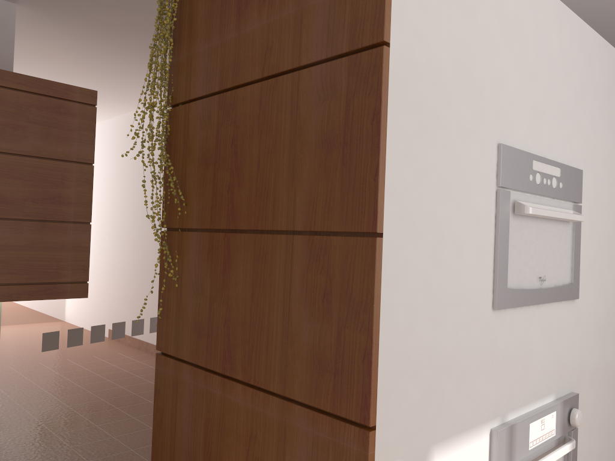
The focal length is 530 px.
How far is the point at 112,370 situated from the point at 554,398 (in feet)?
12.4

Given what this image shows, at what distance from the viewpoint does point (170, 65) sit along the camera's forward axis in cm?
175

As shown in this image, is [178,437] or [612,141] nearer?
[178,437]

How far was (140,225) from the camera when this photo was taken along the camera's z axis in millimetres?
5530

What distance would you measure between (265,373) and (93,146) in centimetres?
224

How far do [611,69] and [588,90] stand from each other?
29 cm

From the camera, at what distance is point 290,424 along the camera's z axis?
127 cm

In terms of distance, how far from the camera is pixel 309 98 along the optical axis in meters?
1.26

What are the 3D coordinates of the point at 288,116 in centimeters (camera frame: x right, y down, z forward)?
(-5, -28, 131)

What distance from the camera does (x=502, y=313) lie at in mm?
1495

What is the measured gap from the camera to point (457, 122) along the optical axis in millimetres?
1314

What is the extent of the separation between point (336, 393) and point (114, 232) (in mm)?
5307

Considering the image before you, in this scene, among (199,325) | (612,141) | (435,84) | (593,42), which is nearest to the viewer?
(435,84)

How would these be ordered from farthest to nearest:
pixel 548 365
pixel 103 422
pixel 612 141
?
1. pixel 103 422
2. pixel 612 141
3. pixel 548 365

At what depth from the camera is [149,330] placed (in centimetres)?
530

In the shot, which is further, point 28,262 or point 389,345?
point 28,262

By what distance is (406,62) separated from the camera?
1.16 metres

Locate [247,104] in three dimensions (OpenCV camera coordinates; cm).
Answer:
(-16, -34, 144)

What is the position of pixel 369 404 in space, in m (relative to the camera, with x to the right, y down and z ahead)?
(0.13, 0.36, 1.10)

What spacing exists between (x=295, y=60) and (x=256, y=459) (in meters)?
1.00

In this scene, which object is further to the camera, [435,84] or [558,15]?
[558,15]

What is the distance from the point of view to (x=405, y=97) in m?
1.16

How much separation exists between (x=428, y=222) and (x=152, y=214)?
4504mm
